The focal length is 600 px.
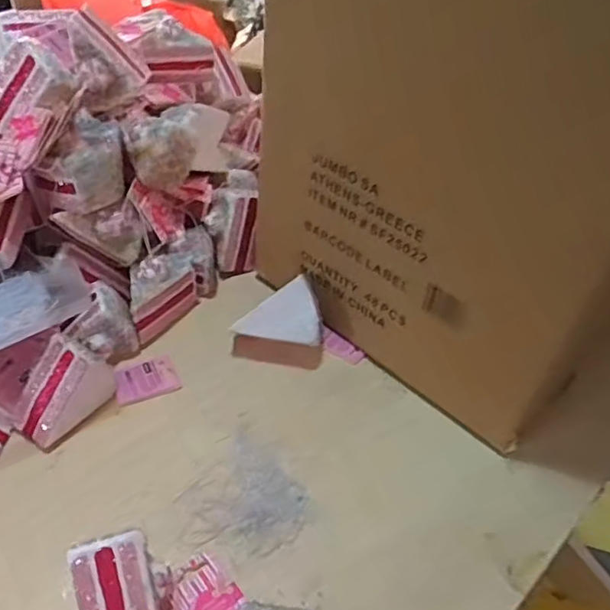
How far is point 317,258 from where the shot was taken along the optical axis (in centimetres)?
60.1

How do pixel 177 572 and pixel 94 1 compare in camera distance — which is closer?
pixel 177 572

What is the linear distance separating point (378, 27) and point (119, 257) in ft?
1.032

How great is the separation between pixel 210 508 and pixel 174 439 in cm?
7.6

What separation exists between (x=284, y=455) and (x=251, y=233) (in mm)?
276

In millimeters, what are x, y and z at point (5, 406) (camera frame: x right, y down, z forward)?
(-269, 91, 505)

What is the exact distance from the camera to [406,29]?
1.565ft

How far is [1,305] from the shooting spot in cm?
49.9

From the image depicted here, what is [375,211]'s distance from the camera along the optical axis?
0.518m

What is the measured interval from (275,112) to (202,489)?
0.357 m

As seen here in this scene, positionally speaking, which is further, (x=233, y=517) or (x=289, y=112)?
(x=289, y=112)

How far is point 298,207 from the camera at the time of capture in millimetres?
599

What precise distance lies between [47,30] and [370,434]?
0.550 meters

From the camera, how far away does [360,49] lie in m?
0.515

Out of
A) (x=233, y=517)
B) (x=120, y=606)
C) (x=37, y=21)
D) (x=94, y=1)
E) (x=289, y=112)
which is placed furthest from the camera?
(x=94, y=1)

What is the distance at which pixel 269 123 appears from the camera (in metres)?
0.595

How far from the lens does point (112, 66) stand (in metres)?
0.588

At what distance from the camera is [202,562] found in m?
0.426

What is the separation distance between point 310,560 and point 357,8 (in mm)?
430

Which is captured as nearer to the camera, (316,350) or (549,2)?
(549,2)

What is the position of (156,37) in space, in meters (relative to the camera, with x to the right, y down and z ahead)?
(-0.180, -0.319, 0.723)

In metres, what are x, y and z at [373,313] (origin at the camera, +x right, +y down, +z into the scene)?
(0.062, 0.009, 0.575)

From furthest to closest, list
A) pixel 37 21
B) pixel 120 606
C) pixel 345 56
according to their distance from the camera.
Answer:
1. pixel 37 21
2. pixel 345 56
3. pixel 120 606
